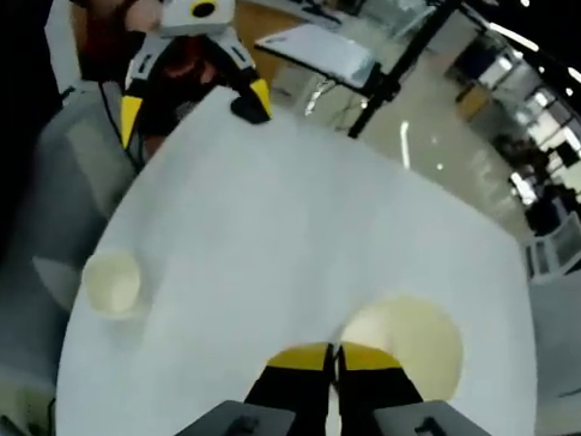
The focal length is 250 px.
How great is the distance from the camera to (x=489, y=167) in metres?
3.199

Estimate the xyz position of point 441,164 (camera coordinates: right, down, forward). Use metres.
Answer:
(1.748, -0.658, 2.573)

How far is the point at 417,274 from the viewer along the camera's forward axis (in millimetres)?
469

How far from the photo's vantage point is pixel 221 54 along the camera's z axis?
236 mm

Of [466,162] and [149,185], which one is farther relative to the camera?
[466,162]

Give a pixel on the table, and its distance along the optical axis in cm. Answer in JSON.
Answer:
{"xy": [283, 238], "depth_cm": 41.7}

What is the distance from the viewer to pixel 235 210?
1.365 ft

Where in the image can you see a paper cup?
(409, 344)

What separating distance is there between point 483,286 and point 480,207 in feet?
8.531

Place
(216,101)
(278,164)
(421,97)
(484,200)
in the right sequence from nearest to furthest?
(278,164), (216,101), (484,200), (421,97)

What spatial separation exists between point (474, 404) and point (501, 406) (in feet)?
0.471

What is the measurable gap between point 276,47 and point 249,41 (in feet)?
4.948

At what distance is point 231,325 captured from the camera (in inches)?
12.58

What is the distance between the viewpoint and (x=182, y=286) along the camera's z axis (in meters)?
0.325

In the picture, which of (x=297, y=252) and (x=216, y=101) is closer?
(x=297, y=252)

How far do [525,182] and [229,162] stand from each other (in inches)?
211.65

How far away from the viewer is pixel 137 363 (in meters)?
0.247

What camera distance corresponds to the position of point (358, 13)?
4.123 metres

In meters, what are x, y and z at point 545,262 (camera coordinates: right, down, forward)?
(1.842, 0.310, 1.132)
